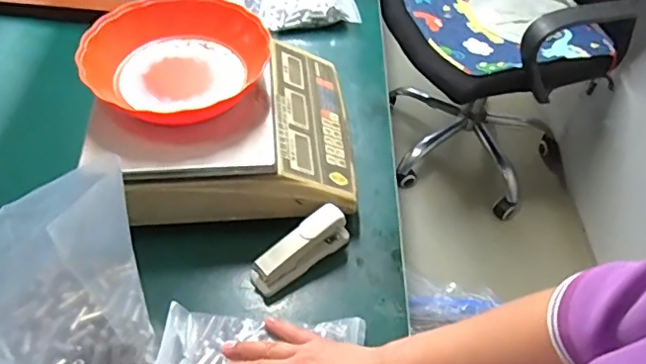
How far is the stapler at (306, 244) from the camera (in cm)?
61.0
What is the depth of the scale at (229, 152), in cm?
67.2
